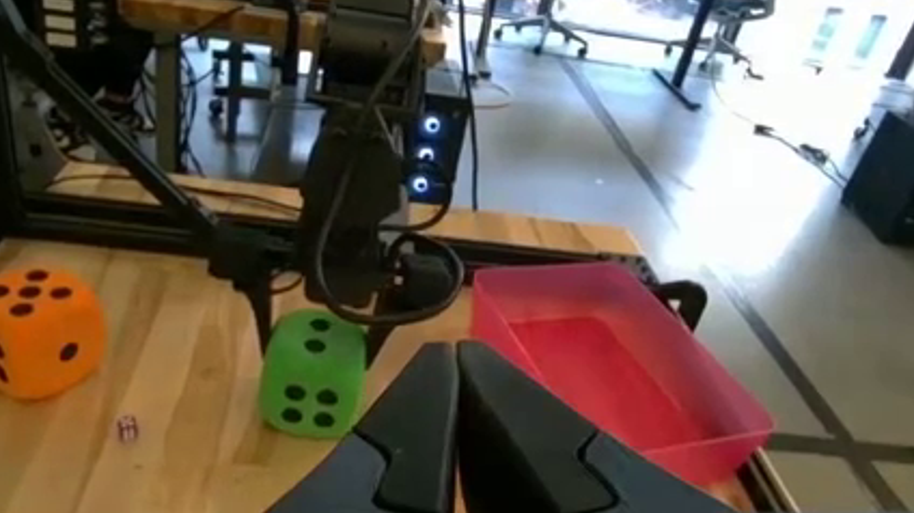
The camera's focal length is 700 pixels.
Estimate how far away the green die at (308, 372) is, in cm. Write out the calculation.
Actual size ≈ 8.1 cm
Edge pixels: (263, 365), (363, 382)
Apparent size = sqrt((363 - 263)^2 + (382 - 365)^2) = 101 px
Depth = focal length * actual size / apparent size = 700 * 8.1 / 101 = 56.1 cm
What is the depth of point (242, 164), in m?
2.742
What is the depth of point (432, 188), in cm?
263.3
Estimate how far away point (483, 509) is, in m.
0.088
